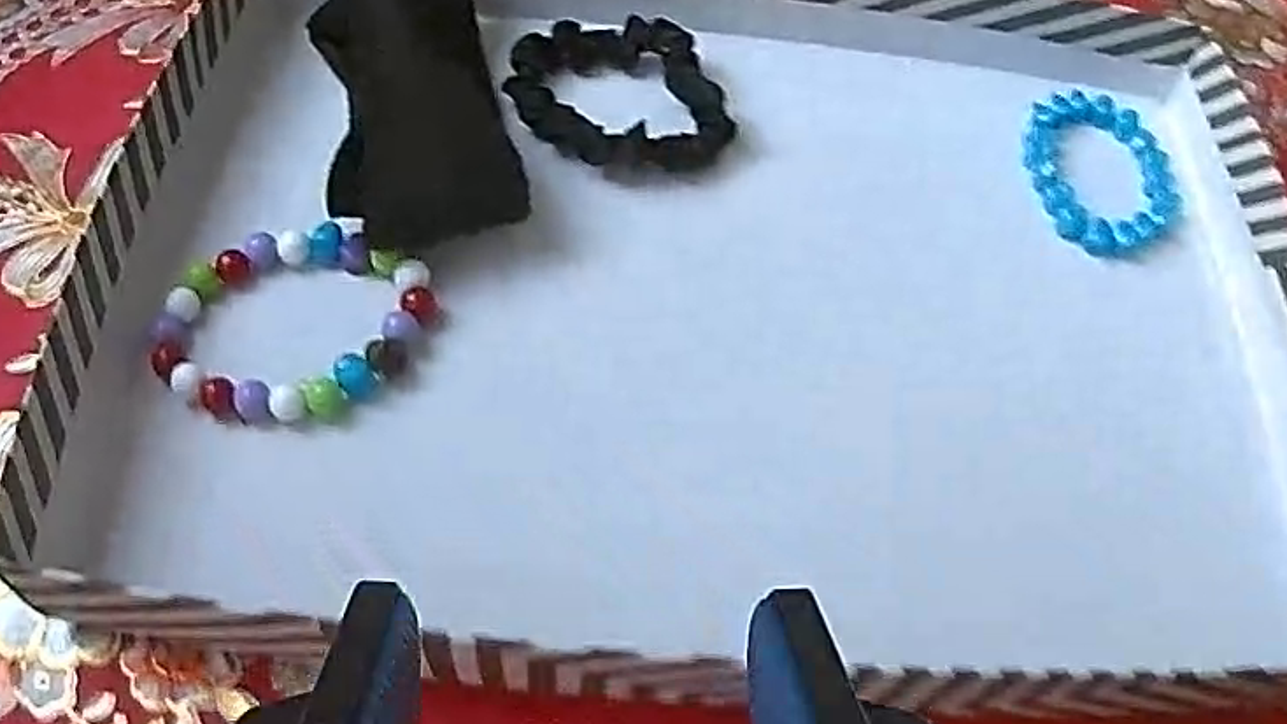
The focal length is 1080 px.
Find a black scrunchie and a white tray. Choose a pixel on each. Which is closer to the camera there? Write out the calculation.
Black scrunchie: at (575, 44), depth ≈ 32.8 cm
White tray: at (1044, 479), depth ≈ 26.1 cm
Depths: 26.1 < 32.8
Closer to the camera: white tray
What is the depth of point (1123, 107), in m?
0.332
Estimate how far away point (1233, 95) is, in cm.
29.8
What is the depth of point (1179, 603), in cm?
24.1
